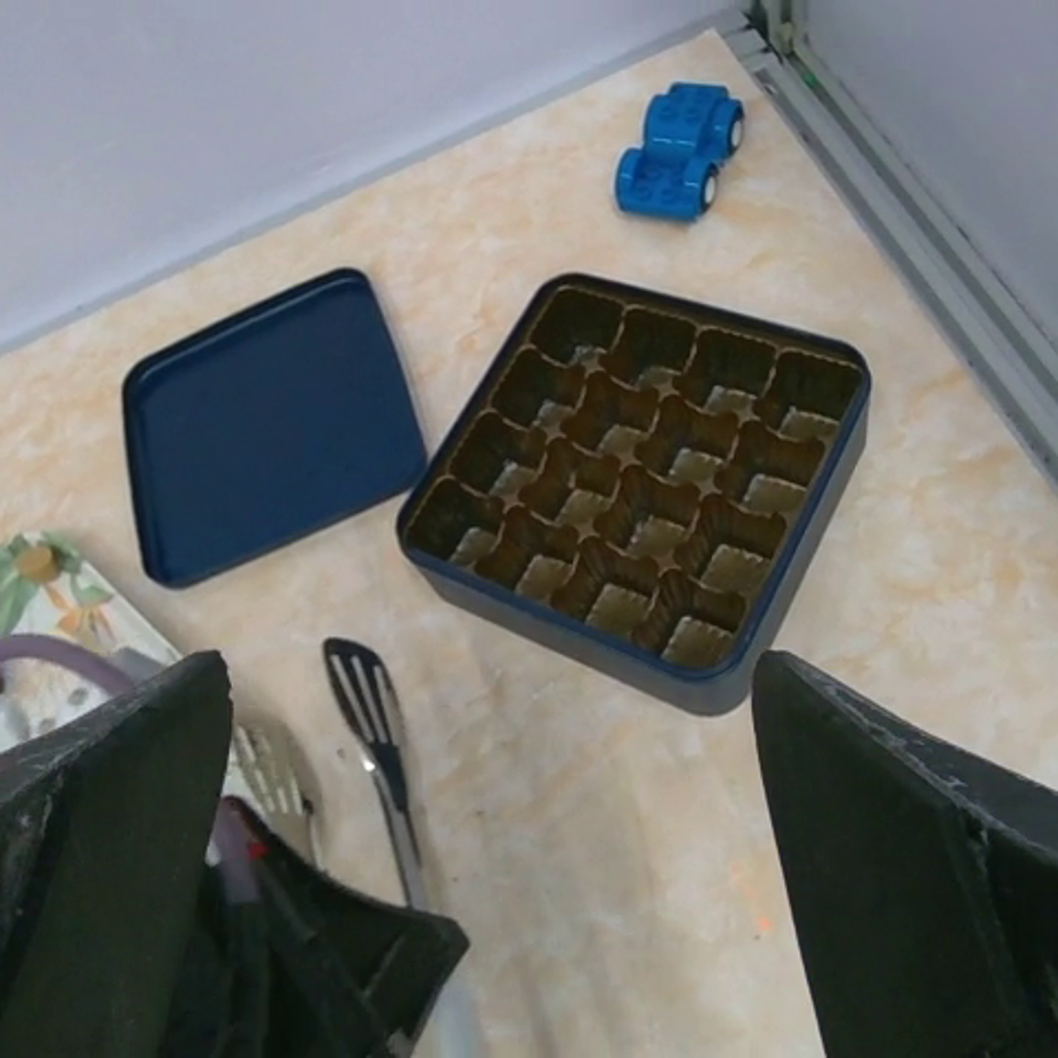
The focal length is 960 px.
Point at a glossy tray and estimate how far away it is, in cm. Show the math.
Pixel: (635, 479)
Opposite edges: (478, 391), (812, 549)
Apparent size = √((812 - 478)² + (549 - 391)²) = 369 px
Real size ≈ 19.0 cm
Depth = focal length · real size / apparent size = 960 · 19.0 / 369 = 49.4 cm
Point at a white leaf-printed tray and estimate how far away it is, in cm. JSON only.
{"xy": [71, 607], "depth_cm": 57.9}
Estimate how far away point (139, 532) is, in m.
0.586
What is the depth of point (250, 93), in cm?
62.4
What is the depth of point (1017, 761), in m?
0.408
